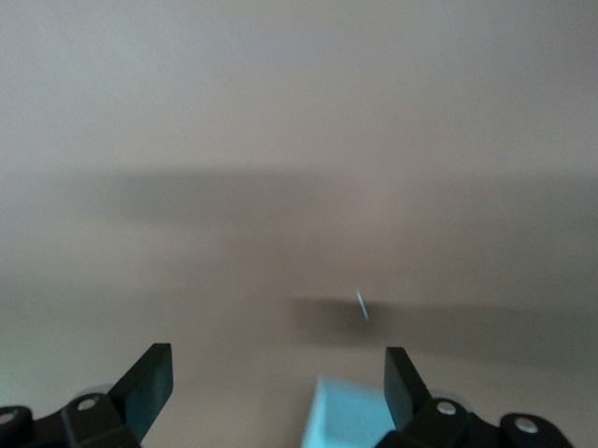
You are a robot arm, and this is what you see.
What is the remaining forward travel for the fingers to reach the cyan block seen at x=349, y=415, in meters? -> 0.043 meters
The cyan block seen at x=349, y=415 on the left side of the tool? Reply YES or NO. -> NO
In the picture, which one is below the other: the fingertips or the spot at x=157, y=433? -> the spot at x=157, y=433
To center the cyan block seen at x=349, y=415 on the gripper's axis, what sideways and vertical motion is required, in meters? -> right 0.039 meters, down 0.052 meters
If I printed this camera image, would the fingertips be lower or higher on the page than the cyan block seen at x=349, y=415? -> higher
